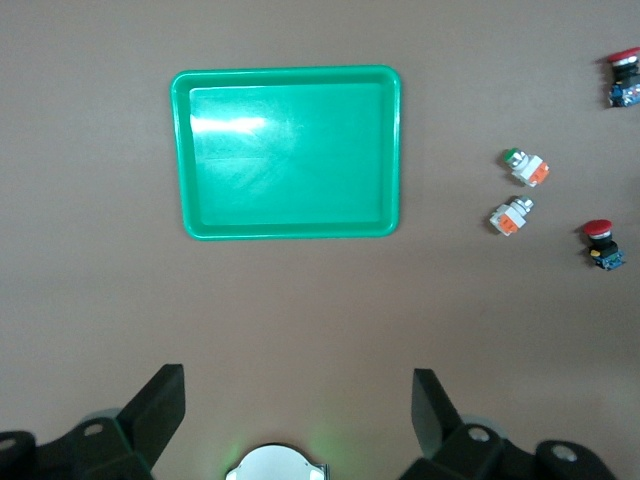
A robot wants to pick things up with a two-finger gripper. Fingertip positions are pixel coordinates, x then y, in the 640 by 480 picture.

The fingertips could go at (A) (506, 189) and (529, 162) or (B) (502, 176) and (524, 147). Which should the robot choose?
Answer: B

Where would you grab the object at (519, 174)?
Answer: [[507, 180], [534, 150]]

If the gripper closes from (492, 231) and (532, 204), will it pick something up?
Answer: Yes

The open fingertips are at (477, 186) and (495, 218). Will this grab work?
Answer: No

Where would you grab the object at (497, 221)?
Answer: [[497, 191], [522, 234]]

